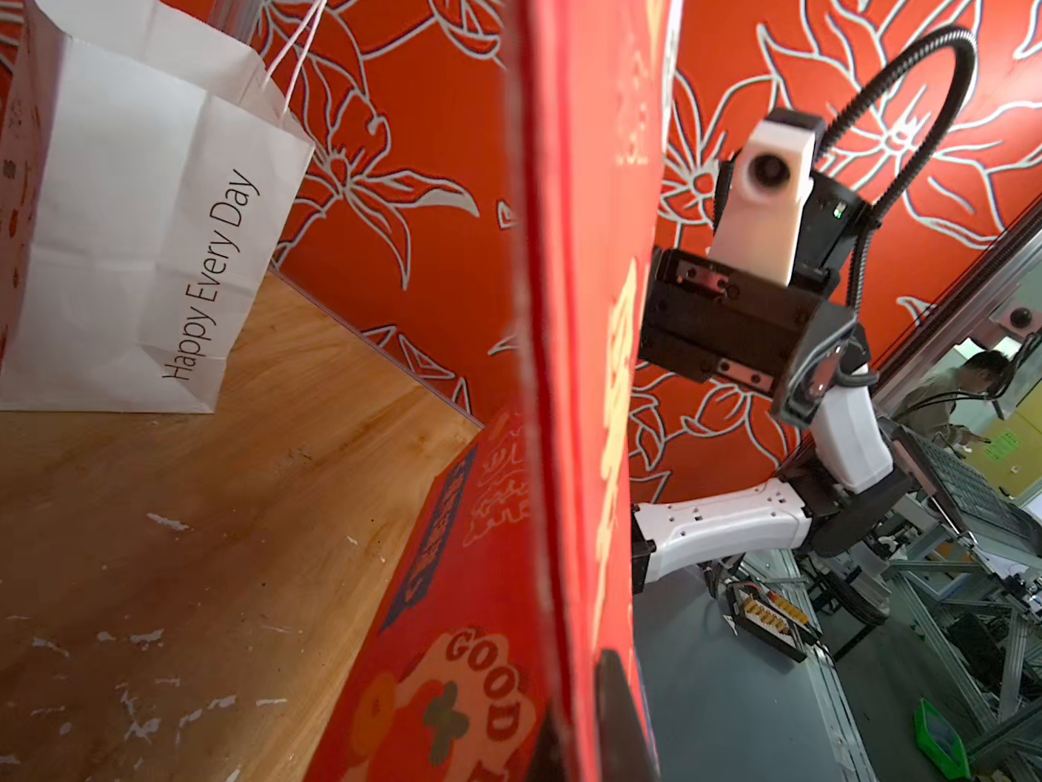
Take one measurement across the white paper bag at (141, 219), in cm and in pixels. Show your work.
Actual size: about 33.3 cm
Endpoints: (111, 410), (175, 9)
Apparent size = sqrt((175 - 111)^2 + (410 - 9)^2) = 406 px
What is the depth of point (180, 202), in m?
0.37
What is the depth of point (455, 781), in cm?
8.8
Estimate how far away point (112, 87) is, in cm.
30.6
